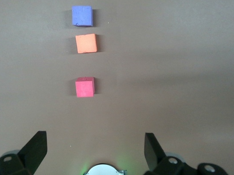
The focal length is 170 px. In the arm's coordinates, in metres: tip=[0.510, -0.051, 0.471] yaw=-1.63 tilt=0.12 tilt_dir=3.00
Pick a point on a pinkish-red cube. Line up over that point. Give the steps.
Pinkish-red cube: pixel (85, 88)
Where the gripper would land: (104, 70)
Offset right in the image ≈ -0.070 m
Offset up in the image ≈ -0.054 m
Image right, in the arm's axes = (cos(yaw), sin(yaw)) = (cos(-1.63), sin(-1.63)) = (-0.059, -0.998)
Image up, in the arm's axes = (-sin(yaw), cos(yaw)) = (0.998, -0.059)
Move = offset right * image right + offset up * image up = -0.070 * (-0.059, -0.998) + (-0.054) * (0.998, -0.059) = (-0.050, 0.073) m
New position = tip + move = (0.510, -0.051) + (-0.050, 0.073) = (0.460, 0.022) m
Distance to move = sqrt((-0.050)^2 + 0.073^2) = 0.088 m
Lined up before moving (within 0.02 m)? 0.088 >= 0.02, so no
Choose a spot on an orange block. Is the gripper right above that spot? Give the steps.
Orange block: pixel (86, 43)
Where the gripper would land: (104, 70)
Offset right in the image ≈ -0.056 m
Offset up in the image ≈ 0.102 m
Image right, in the arm's axes = (cos(yaw), sin(yaw)) = (cos(-1.63), sin(-1.63)) = (-0.059, -0.998)
Image up, in the arm's axes = (-sin(yaw), cos(yaw)) = (0.998, -0.059)
Move = offset right * image right + offset up * image up = -0.056 * (-0.059, -0.998) + 0.102 * (0.998, -0.059) = (0.105, 0.050) m
New position = tip + move = (0.510, -0.051) + (0.105, 0.050) = (0.615, -0.001) m
Distance to move = sqrt(0.105^2 + 0.050^2) = 0.116 m
Lined up (within 0.02 m)? 0.116 >= 0.02, so no
